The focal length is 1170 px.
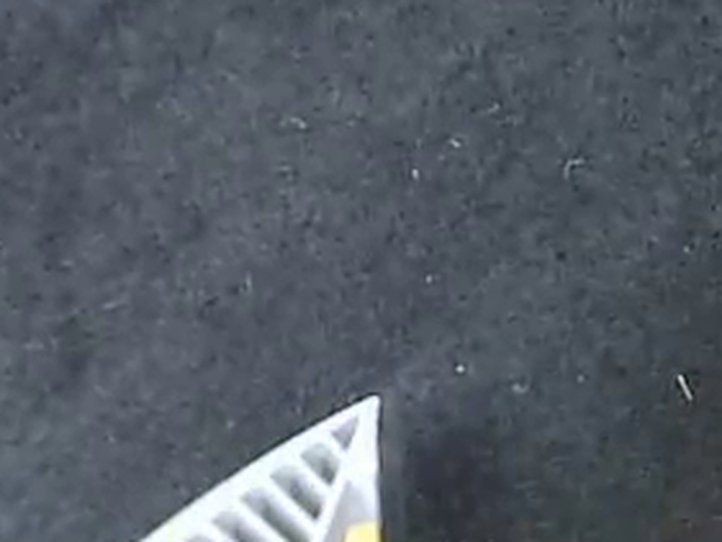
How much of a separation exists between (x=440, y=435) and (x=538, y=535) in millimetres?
19

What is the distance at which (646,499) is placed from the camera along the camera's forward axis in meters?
0.156

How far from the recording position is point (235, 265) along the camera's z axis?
148 millimetres

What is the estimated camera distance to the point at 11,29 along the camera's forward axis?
5.70 inches

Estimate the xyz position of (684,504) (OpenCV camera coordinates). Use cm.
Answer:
(4.4, 3.2, 15.7)

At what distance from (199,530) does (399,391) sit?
4.8 centimetres

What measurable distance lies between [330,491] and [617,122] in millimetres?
71

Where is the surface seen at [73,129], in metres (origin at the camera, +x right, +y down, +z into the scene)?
(-0.035, -0.017, 0.146)

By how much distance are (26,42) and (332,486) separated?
0.223ft

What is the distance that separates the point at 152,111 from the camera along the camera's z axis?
0.483ft

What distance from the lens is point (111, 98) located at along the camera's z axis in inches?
5.77

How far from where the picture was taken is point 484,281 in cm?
15.3

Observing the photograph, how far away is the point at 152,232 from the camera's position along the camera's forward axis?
5.77 inches

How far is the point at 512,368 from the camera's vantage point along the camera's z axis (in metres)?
0.153

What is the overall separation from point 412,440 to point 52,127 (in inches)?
2.33

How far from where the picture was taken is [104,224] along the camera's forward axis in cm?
14.6

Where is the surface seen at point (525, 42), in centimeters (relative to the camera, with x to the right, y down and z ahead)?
(2.2, -3.1, 15.6)
